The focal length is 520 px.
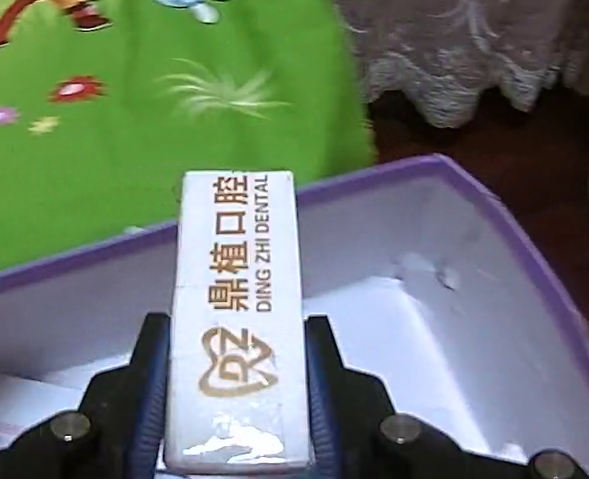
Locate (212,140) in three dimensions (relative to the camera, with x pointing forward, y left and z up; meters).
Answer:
(0.264, 0.042, 0.051)

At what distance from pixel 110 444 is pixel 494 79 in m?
1.086

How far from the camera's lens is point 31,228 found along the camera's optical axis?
0.230m

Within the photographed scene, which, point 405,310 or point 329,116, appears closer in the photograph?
point 329,116

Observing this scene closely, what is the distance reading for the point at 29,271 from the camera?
0.699 ft

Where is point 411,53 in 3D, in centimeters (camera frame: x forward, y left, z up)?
(90.0, -22.3, 33.6)

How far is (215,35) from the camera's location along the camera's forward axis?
0.310 metres

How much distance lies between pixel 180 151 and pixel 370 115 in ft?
2.918

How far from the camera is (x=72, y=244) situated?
22.6 cm

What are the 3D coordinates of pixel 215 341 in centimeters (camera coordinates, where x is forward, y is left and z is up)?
(11.2, 1.7, -2.3)

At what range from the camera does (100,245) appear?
0.723ft

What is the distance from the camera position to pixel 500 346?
265 mm

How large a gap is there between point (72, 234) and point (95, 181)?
0.109 ft

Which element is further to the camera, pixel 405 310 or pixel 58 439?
pixel 405 310

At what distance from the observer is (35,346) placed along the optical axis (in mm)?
263

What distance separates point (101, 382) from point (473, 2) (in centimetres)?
86.6

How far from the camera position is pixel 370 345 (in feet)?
1.055

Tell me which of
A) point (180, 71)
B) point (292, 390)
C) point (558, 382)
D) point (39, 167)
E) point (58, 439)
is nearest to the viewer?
point (58, 439)

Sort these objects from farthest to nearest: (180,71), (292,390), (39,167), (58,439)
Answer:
1. (180,71)
2. (39,167)
3. (292,390)
4. (58,439)

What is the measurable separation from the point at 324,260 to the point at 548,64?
3.026ft

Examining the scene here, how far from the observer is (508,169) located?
105.4cm

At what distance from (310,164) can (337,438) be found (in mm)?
191

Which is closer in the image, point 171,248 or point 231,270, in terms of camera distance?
point 231,270
